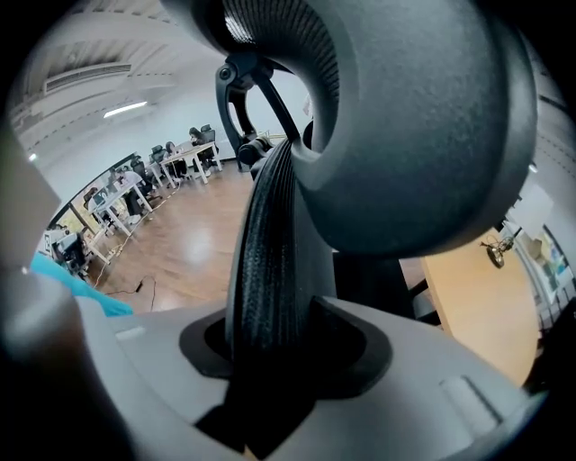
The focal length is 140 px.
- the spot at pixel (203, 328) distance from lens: 5.4 cm.
